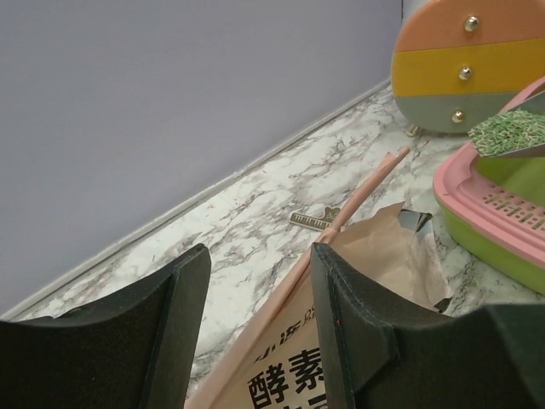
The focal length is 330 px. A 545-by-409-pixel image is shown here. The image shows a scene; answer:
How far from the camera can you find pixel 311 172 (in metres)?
0.659

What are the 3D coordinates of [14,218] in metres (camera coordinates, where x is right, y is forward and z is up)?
(-0.411, 0.519, -0.015)

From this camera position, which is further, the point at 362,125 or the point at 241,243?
the point at 362,125

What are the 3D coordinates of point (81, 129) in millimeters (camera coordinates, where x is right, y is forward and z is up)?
(-304, 518, 124)

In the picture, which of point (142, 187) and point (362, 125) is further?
point (362, 125)

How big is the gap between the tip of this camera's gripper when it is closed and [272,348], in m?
0.072

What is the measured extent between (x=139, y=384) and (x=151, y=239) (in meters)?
0.583

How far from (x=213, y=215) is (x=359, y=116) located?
0.414m

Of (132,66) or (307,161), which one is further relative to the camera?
(307,161)

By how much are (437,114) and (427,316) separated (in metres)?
0.630

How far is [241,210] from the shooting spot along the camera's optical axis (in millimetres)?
622

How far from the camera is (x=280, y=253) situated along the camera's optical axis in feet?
1.723

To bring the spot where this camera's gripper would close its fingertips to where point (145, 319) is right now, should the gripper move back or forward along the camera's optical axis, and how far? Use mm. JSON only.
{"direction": "back", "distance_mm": 75}

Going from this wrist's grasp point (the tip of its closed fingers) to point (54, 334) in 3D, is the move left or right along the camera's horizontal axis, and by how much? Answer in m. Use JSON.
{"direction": "left", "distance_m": 0.022}

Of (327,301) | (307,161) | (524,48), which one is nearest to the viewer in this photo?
(327,301)

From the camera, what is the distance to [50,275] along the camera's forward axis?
59.4 cm

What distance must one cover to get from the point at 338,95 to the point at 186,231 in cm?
49.6

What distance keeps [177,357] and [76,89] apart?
524 mm

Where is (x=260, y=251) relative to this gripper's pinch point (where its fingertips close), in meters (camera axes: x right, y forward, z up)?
(-0.018, 0.388, -0.050)

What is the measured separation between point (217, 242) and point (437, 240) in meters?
0.346

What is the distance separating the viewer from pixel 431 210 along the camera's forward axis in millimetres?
520

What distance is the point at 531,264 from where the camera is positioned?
1.172 feet

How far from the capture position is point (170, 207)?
676mm

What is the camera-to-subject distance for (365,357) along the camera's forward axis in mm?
62

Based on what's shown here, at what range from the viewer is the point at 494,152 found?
360 millimetres

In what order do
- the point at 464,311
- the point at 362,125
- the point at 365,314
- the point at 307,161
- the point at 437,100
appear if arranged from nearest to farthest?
the point at 365,314 < the point at 464,311 < the point at 437,100 < the point at 307,161 < the point at 362,125

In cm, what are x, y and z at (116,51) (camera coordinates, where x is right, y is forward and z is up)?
(-24.0, 49.9, 23.7)
